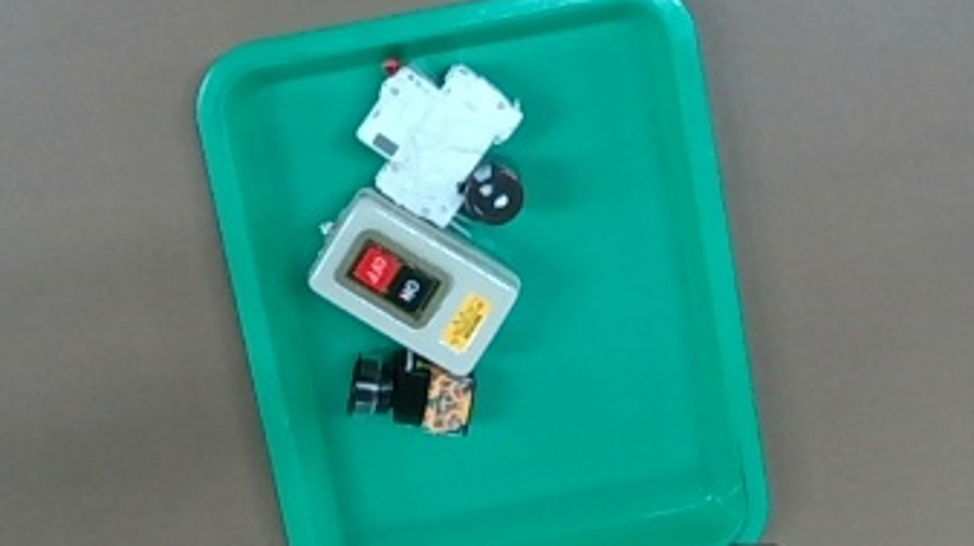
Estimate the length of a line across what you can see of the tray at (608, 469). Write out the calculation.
Real span ≈ 26.2 cm
Edge pixels: (245, 349), (729, 261)
Span in the image = √((729 − 245)² + (349 − 261)²) = 492 px
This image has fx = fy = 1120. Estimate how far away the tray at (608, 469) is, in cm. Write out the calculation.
Distance = focal length × real span ÷ span in the image = 1120 × 26.2 ÷ 492 = 59.6 cm
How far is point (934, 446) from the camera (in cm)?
64.2
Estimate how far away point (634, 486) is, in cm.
63.9
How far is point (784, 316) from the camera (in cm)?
63.0
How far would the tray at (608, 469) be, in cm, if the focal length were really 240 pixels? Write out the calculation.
Distance = focal length × real span ÷ span in the image = 240 × 26.2 ÷ 492 = 12.8 cm
